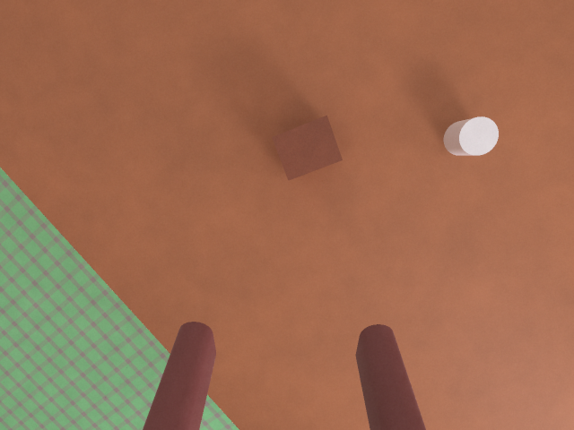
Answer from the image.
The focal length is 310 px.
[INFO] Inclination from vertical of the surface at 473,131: 90°
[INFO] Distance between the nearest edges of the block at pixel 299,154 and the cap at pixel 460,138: 9.1cm
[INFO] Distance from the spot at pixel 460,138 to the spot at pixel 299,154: 12.4cm
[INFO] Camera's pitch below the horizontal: 78°
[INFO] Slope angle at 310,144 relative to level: 0°
